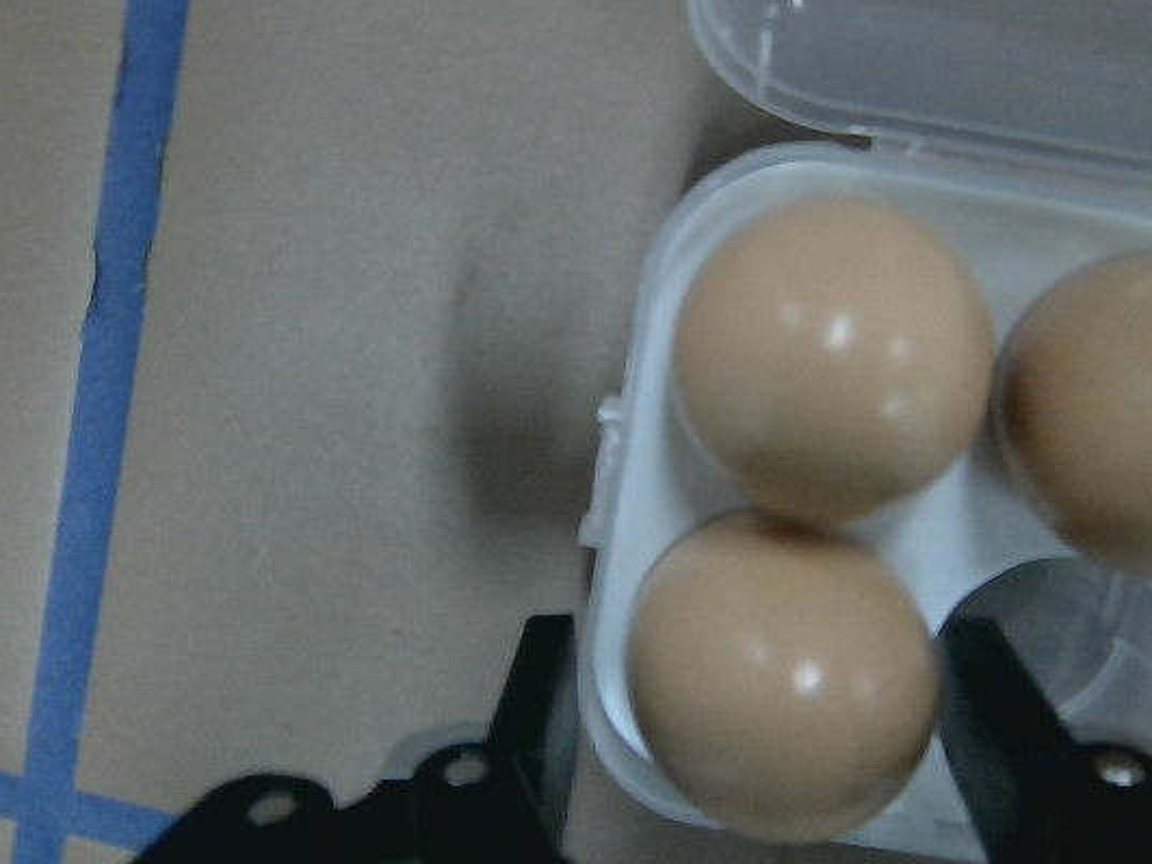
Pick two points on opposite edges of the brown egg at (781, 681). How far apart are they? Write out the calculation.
Physical size ≈ 4.3 cm
Opposite edges: (631, 639), (933, 725)
Size in pixels = sqrt((933 - 631)^2 + (725 - 639)^2) = 314 px
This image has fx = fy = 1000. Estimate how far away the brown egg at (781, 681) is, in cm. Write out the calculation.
Distance from the camera = focal length * physical size / size in pixels = 1000 * 4.3 / 314 = 13.7 cm
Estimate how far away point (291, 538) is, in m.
0.188
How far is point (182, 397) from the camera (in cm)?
18.3
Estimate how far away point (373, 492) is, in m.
0.186
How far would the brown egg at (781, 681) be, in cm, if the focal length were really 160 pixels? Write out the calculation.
Distance from the camera = focal length * physical size / size in pixels = 160 * 4.3 / 314 = 2.2 cm
